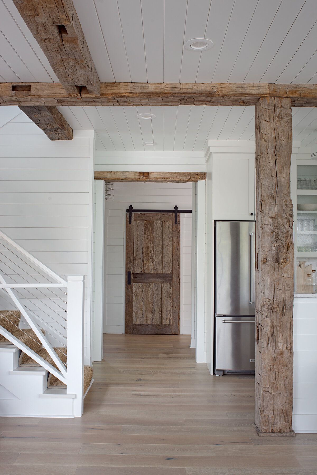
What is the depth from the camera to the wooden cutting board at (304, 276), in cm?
397.7
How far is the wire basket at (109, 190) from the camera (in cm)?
634.8
